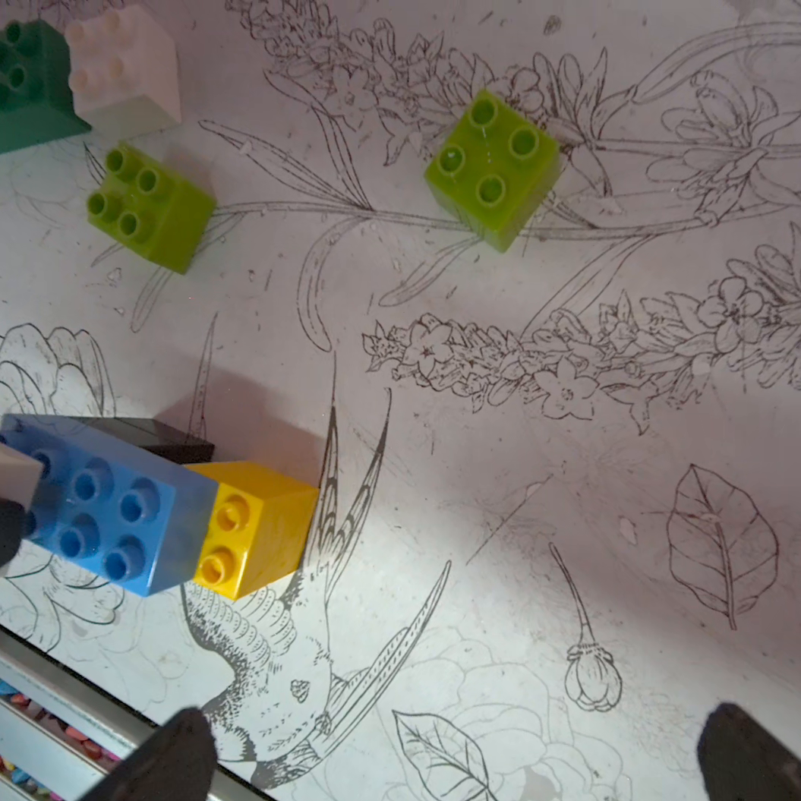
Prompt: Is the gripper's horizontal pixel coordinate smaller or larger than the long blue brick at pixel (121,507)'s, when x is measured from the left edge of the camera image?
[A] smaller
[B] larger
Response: B

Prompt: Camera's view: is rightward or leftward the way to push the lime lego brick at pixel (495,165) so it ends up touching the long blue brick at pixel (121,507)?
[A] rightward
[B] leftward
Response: B

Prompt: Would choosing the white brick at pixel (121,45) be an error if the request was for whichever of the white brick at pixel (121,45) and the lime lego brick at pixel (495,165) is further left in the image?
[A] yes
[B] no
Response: B

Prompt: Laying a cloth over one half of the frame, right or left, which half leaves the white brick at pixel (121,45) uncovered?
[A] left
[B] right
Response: B

